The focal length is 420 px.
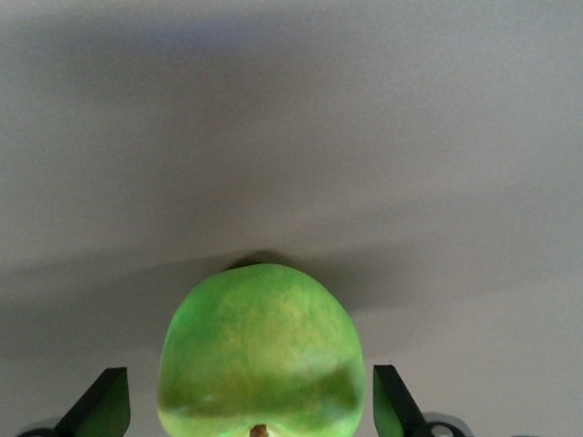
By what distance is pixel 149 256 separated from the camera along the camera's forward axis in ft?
0.593

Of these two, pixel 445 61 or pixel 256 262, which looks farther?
pixel 256 262

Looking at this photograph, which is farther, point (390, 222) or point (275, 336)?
point (390, 222)

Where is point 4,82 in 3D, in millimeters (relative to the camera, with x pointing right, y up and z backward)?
(-99, 47, -139)

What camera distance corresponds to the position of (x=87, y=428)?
11.4 centimetres

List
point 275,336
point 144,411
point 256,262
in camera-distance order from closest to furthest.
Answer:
point 275,336 → point 256,262 → point 144,411

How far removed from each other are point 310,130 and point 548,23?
8.7 centimetres

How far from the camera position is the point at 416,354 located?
22.6 centimetres

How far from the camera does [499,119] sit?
16.0 centimetres

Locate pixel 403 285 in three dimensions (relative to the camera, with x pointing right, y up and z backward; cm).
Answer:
(5.3, -3.2, -19.9)

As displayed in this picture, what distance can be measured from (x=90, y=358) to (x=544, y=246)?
23.0cm

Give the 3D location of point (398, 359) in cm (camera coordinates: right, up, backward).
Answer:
(5.8, -7.7, -22.7)

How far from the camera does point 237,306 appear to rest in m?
0.149

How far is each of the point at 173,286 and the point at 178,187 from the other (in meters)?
0.052

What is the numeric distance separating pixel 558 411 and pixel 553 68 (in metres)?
0.221

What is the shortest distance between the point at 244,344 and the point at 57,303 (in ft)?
0.355

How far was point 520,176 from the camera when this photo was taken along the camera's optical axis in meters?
0.173

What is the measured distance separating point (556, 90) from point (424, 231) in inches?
2.82

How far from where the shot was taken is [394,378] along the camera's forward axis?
135 millimetres

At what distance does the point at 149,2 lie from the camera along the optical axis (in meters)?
0.131

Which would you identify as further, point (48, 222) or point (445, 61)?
point (48, 222)

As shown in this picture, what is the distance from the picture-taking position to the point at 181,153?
157mm

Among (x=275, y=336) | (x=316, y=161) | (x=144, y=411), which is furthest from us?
(x=144, y=411)
